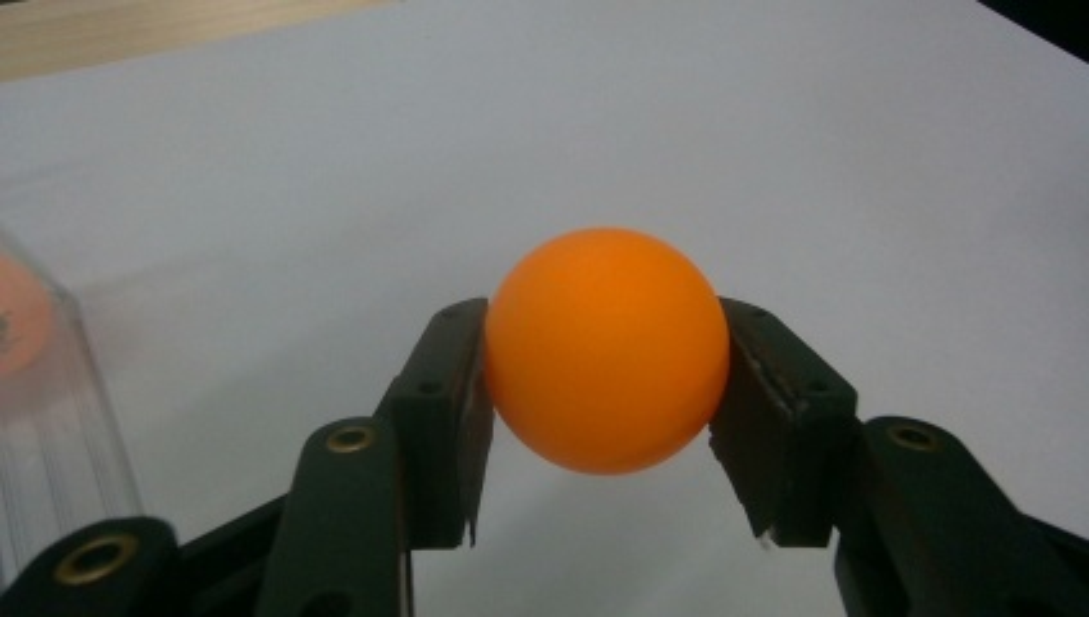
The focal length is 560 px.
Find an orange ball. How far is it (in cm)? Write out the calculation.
Position in the image: (24, 296)
Endpoints: (26, 268), (26, 363)
Apparent size = 363 - 268 = 95 px
Physical size ≈ 2.7 cm
Distance = focal length * physical size / apparent size = 560 * 2.7 / 95 = 15.9 cm
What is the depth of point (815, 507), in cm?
6.6
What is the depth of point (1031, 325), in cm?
24.5
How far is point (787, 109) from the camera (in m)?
0.31
